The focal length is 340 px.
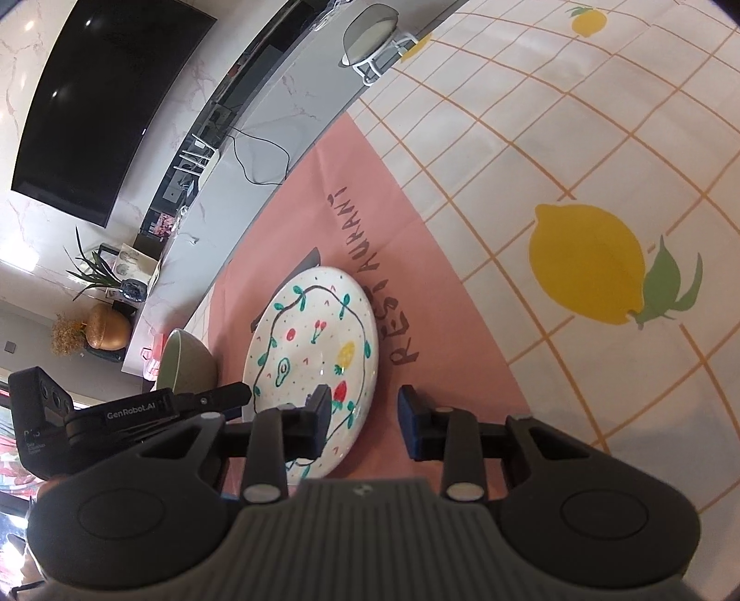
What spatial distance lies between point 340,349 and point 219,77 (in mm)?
1606

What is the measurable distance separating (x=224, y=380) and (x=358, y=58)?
3.629 feet

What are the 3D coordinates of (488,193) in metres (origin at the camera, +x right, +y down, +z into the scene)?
(0.064, -0.061, 0.167)

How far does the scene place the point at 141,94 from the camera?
1039 millimetres

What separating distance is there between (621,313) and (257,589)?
0.138 metres

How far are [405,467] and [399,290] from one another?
0.310ft

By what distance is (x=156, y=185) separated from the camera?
4.873ft

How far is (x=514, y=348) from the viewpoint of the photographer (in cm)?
13.6

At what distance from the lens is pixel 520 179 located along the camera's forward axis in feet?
0.506

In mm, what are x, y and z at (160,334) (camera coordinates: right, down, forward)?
(-1234, 142, 1827)

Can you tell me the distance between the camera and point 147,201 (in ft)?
5.018

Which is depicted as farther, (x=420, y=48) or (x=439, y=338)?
(x=420, y=48)

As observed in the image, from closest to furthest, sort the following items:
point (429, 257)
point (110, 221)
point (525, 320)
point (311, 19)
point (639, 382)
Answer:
point (639, 382) → point (525, 320) → point (429, 257) → point (311, 19) → point (110, 221)

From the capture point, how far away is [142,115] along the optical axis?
3.660 feet

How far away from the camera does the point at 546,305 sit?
13.0 cm

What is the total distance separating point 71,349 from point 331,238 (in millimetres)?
2493

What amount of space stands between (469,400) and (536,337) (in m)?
0.040

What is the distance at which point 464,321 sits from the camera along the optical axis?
157mm

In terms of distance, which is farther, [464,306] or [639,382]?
[464,306]

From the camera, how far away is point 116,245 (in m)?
1.630

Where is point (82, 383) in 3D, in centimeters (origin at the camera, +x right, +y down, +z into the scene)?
(-205.2, 52.4, 185.5)

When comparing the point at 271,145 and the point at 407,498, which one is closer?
the point at 407,498

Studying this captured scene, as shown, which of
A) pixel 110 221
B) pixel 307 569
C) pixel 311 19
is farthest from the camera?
pixel 110 221
